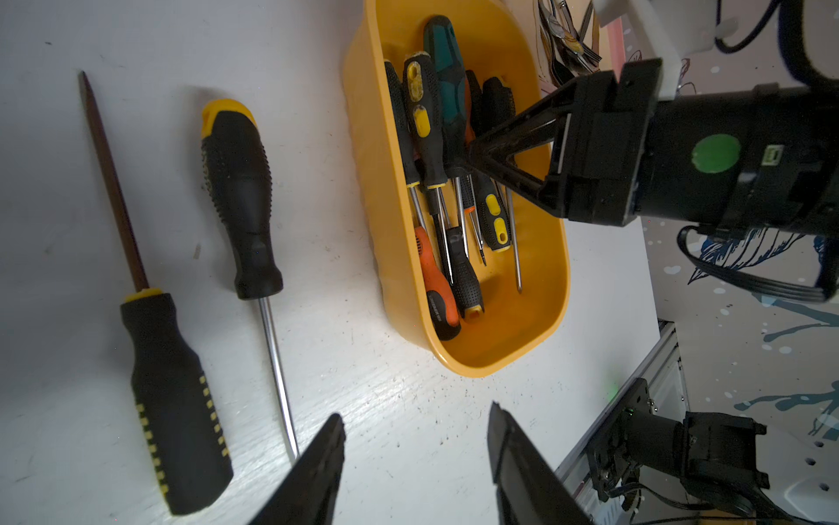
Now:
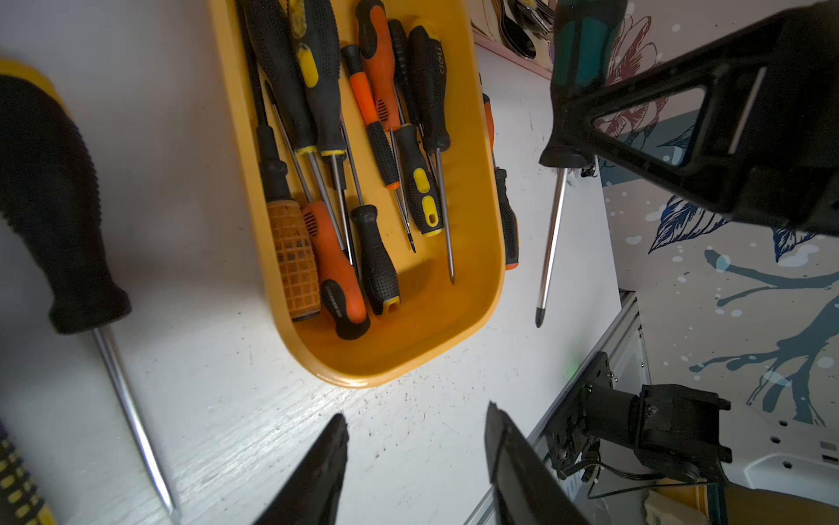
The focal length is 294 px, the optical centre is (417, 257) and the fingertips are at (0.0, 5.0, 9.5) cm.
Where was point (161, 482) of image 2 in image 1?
[291, 431]
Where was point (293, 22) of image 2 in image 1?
[411, 89]
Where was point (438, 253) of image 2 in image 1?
[505, 267]
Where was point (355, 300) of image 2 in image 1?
[452, 307]
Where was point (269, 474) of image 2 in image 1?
[360, 442]
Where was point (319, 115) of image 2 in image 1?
[428, 157]
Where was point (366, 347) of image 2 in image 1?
[461, 345]
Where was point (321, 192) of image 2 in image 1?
[419, 218]
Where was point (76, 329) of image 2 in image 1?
[251, 297]
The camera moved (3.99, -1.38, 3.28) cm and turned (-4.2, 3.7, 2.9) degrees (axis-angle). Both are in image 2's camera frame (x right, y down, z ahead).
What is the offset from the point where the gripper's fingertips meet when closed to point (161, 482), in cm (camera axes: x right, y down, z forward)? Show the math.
Match in image 1: (291, 431)
Lens distortion: small
Without the rotation = (291, 431) rotated by (4.2, -3.7, -2.9) degrees = (282, 414)
Shift in x = 282 - 161 = 121 px
Pixels from centre = 282 - 417 = -135 px
Depth = (focal length * move right - pixels from centre * move ahead) / shift = (294 * 3.99 - (-135) * 3.28) / 121 = (1173.06 - (-442.8)) / 121 = 1615.86 / 121 = 13.4 cm
Right of the camera ~ -11.7 cm
Down from the camera ~ 9.7 cm
From the fingertips = (right, down, depth) - fingertips = (-11.7, 9.7, 13.4) - (0.0, 5.0, 9.5) = (-11.7, 4.7, 3.9) cm
Would the fingertips close on that exact spot? no
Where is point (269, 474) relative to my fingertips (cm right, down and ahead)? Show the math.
Match in image 1: (360, 442)
Lens distortion: small
Without the rotation = (360, 442) rotated by (4.2, -3.7, -2.9) degrees = (352, 418)
Shift in x = 352 - 269 = 83 px
Pixels from centre = 352 - 417 = -65 px
Depth = (focal length * move right - pixels from centre * move ahead) / shift = (294 * 3.99 - (-65) * 3.28) / 83 = (1173.06 - (-213.2)) / 83 = 1386.26 / 83 = 16.7 cm
Right of the camera ~ -8.5 cm
Down from the camera ~ 11.6 cm
From the fingertips = (right, down, depth) - fingertips = (-8.5, 11.6, 16.7) - (0.0, 5.0, 9.5) = (-8.5, 6.6, 7.2) cm
Would the fingertips close on that exact spot? no
